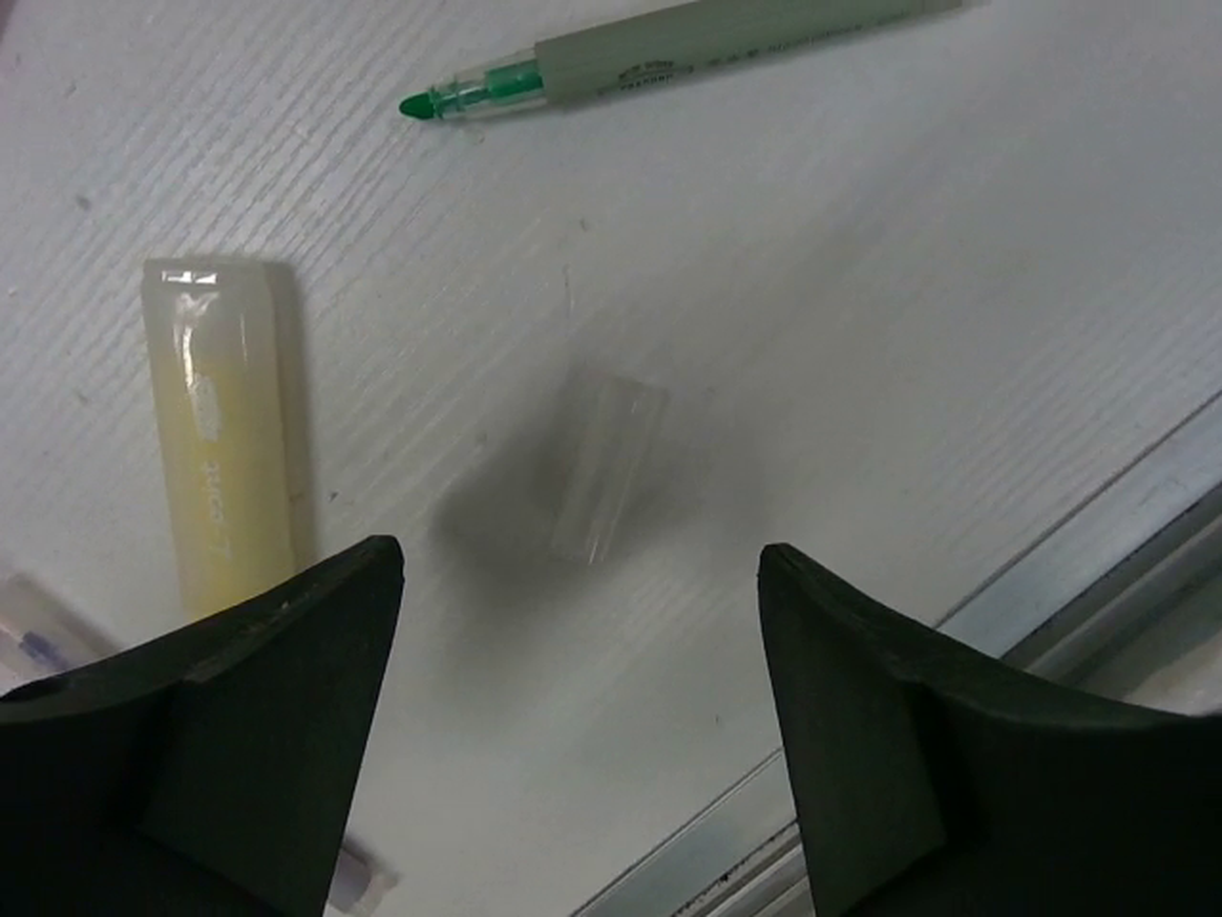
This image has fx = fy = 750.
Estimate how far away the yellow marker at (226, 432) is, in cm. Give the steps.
Physical size ~ 2.2 cm
Edge pixels: (161, 440), (281, 426)
Apparent size = sqrt((281 - 161)**2 + (440 - 426)**2) = 121 px
Distance from the camera = focal length * physical size / apparent size = 750 * 2.2 / 121 = 13.6 cm
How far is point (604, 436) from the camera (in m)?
0.157
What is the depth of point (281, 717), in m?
0.096
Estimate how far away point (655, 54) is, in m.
0.130
